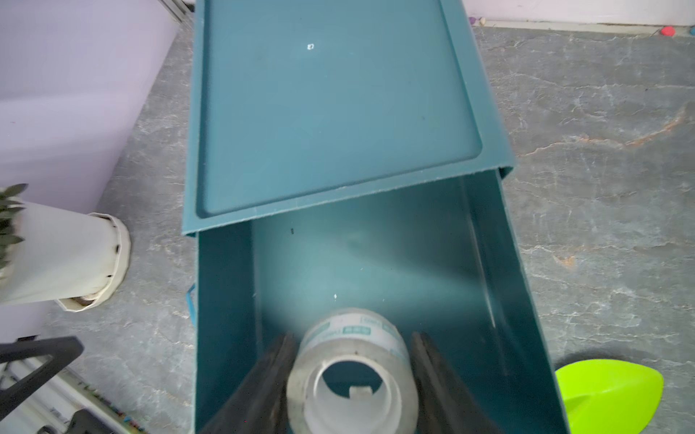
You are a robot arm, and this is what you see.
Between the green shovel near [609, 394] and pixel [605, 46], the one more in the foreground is the green shovel near [609, 394].
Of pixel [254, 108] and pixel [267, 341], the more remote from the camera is pixel [267, 341].
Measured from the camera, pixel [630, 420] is 23.8 cm away.
